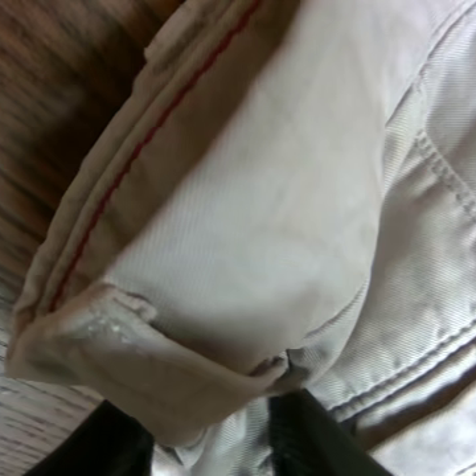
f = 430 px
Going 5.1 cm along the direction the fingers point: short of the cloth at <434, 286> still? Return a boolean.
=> false
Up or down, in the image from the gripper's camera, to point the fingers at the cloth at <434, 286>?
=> The gripper should go up.
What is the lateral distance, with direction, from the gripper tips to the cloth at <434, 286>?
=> Probably 5.9 cm right.
